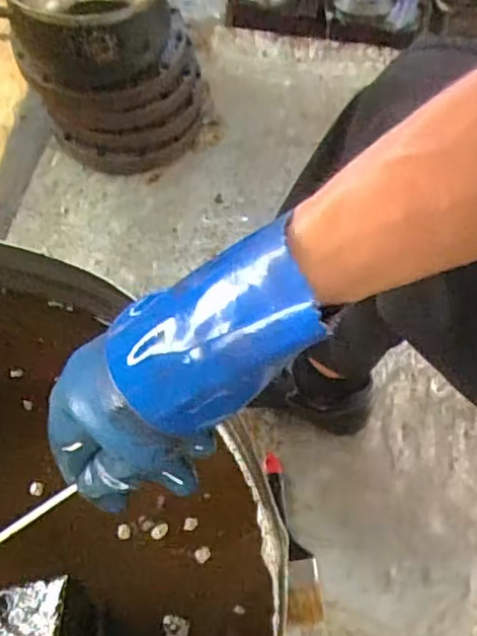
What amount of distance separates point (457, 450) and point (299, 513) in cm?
24.4

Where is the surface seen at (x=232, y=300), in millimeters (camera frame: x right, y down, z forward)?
(-3, -8, 287)

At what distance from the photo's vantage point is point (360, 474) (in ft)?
2.65

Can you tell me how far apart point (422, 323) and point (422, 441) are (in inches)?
17.72

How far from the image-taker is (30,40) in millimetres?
923

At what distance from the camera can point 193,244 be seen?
1.05 m

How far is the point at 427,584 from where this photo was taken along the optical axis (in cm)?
73.7

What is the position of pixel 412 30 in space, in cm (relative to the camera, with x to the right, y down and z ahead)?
(36.7, -60.0, 131.8)

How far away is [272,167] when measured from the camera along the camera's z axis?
45.25 inches

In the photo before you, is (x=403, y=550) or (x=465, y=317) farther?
(x=403, y=550)

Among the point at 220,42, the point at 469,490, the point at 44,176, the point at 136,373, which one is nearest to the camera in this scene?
the point at 136,373

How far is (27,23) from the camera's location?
89.8 cm

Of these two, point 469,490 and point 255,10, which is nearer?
point 469,490

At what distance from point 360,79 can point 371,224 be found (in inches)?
42.32

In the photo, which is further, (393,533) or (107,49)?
(107,49)

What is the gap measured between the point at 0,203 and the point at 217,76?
1.569 ft

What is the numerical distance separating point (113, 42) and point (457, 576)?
2.878 ft

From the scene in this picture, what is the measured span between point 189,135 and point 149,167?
105mm

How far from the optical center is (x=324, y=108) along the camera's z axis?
121.8 centimetres

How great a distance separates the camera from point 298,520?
77.0 cm

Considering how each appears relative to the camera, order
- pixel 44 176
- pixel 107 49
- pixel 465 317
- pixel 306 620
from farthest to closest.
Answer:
pixel 44 176, pixel 107 49, pixel 306 620, pixel 465 317

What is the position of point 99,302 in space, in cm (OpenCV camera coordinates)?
(-11.8, -1.3, 54.1)

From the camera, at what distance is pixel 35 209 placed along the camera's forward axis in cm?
107.1
